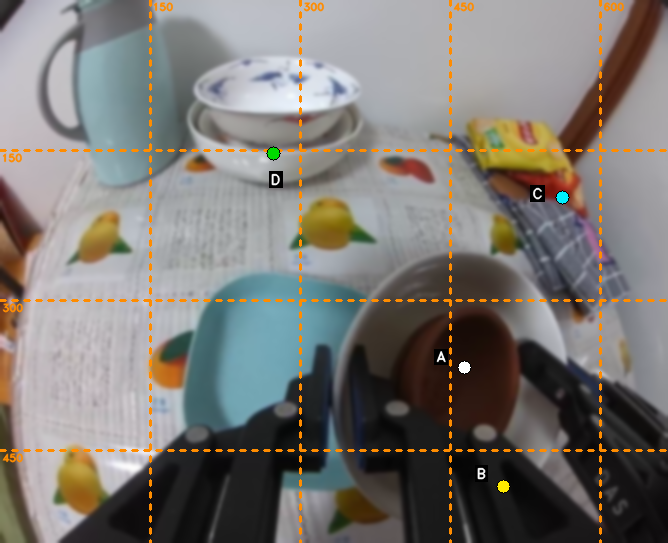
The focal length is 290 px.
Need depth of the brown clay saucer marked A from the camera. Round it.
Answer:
Roughly 5 inches.
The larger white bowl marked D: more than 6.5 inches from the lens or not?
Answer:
yes
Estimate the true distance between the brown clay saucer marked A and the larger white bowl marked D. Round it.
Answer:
Estimated: 9 inches.
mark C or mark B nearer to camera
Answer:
I'd say mark B.
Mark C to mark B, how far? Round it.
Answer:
My estimate is 22 inches.
